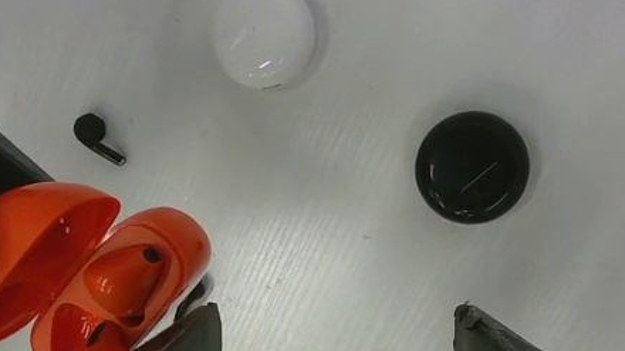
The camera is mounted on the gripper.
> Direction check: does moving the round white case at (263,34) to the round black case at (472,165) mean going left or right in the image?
right
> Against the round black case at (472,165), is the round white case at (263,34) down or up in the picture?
up
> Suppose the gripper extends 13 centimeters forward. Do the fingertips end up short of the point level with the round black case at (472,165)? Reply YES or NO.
NO
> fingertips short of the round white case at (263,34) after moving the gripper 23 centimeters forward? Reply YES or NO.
NO
